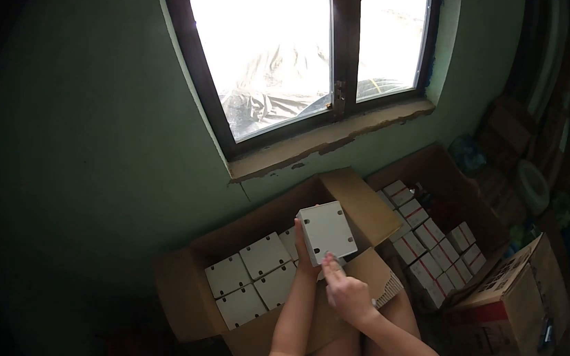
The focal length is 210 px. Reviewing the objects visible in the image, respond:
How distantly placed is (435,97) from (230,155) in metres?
0.828

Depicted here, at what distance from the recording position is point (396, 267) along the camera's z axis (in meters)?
0.669

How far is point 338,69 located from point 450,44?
1.634 feet

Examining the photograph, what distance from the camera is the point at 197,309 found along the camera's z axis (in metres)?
0.480

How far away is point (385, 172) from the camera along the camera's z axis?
854 mm

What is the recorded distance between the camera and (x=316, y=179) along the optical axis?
0.679m

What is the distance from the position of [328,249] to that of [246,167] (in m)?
0.299

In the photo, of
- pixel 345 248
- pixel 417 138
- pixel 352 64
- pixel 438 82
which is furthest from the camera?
pixel 417 138

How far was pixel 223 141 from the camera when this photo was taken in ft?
1.793

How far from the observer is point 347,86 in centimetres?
58.1

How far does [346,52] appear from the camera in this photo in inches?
19.40

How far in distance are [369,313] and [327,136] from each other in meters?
0.476

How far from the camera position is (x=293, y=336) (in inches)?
14.20

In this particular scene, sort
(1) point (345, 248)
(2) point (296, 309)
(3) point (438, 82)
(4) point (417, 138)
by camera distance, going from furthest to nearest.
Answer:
(4) point (417, 138), (3) point (438, 82), (1) point (345, 248), (2) point (296, 309)

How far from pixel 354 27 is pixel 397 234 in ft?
2.569

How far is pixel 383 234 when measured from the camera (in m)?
0.530

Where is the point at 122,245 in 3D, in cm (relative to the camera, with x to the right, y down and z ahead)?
(-59.6, 23.7, 57.4)

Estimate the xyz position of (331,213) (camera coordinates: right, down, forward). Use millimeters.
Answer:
(110, 85, 490)

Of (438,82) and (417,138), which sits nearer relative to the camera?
(438,82)

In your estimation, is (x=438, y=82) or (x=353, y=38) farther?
(x=438, y=82)

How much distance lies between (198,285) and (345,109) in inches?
28.06

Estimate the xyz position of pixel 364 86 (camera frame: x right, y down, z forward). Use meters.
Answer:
(0.475, -0.558, 1.139)
